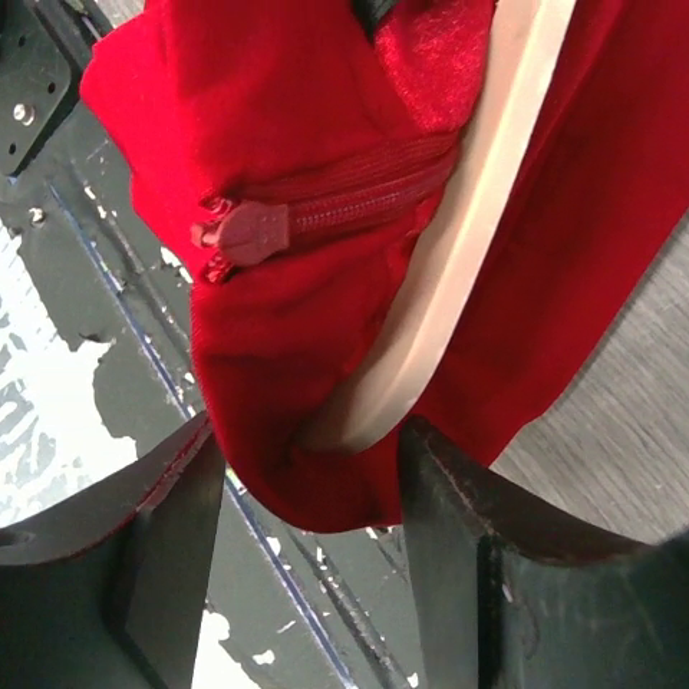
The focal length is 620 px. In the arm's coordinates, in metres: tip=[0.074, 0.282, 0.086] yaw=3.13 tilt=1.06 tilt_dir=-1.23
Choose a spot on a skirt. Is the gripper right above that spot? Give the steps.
Skirt: pixel (294, 330)
Going straight down, the gripper lands at: (422, 420)
Offset right in the image ≈ 0.021 m (measured parallel to the ground, though from here the point appears left of the landing spot)
Offset up in the image ≈ 0.018 m
Image right, in the arm's axes = (cos(yaw), sin(yaw)) = (cos(3.13), sin(3.13)) = (-1.000, 0.012)
Image up, in the arm's axes = (-sin(yaw), cos(yaw)) = (-0.012, -1.000)
Move = offset right × image right + offset up × image up = 0.021 × (-1.000, 0.012) + 0.018 × (-0.012, -1.000) = (-0.021, -0.018) m
New position = tip + move = (0.074, 0.282) + (-0.021, -0.018) = (0.053, 0.264) m
Length of the move = √((-0.021)² + (-0.018)²) = 0.028 m
Lined up (within 0.02 m)? 0.028 ≥ 0.02, so no
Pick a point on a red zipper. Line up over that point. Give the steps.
Red zipper: pixel (322, 207)
Going straight down, the gripper lands at: (422, 420)
Offset right in the image ≈ 0.031 m (measured parallel to the ground, though from here the point appears left of the landing spot)
Offset up in the image ≈ 0.036 m
Image right, in the arm's axes = (cos(yaw), sin(yaw)) = (cos(3.13), sin(3.13)) = (-1.000, 0.012)
Image up, in the arm's axes = (-sin(yaw), cos(yaw)) = (-0.012, -1.000)
Move = offset right × image right + offset up × image up = 0.031 × (-1.000, 0.012) + 0.036 × (-0.012, -1.000) = (-0.031, -0.036) m
New position = tip + move = (0.074, 0.282) + (-0.031, -0.036) = (0.043, 0.246) m
Length of the move = √((-0.031)² + (-0.036)²) = 0.048 m
Lined up before moving (within 0.02 m)? 0.048 ≥ 0.02, so no
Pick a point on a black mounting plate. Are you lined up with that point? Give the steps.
Black mounting plate: pixel (26, 83)
Going straight down, the gripper lands at: (422, 420)
Offset right in the image ≈ -0.206 m
Offset up in the image ≈ 0.171 m
Image right, in the arm's axes = (cos(yaw), sin(yaw)) = (cos(3.13), sin(3.13)) = (-1.000, 0.012)
Image up, in the arm's axes = (-sin(yaw), cos(yaw)) = (-0.012, -1.000)
Move = offset right × image right + offset up × image up = -0.206 × (-1.000, 0.012) + 0.171 × (-0.012, -1.000) = (0.204, -0.173) m
New position = tip + move = (0.074, 0.282) + (0.204, -0.173) = (0.278, 0.109) m
Length of the move = √(0.204² + (-0.173)²) = 0.267 m
Lined up (within 0.02 m)? 0.267 ≥ 0.02, so no
